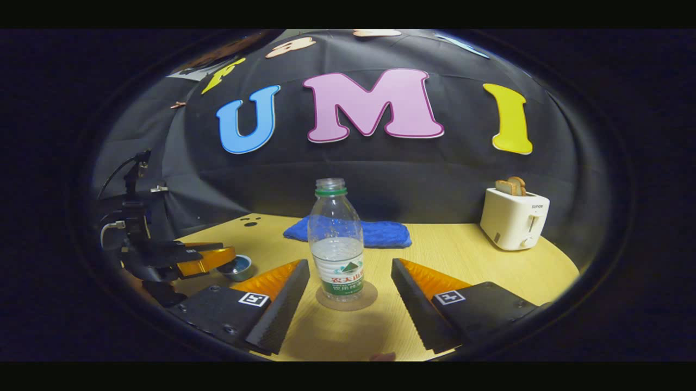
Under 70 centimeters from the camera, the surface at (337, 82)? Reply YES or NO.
YES
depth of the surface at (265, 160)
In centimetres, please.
Approx. 64.8 centimeters
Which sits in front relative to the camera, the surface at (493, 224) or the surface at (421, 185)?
The surface at (493, 224)
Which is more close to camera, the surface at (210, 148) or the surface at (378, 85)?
The surface at (378, 85)
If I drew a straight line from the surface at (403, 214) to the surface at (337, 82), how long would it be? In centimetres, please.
Approx. 59.1 centimeters
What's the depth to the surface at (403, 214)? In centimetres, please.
Approx. 63.4 centimeters
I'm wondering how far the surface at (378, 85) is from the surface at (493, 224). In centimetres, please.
Approx. 62.6 centimeters
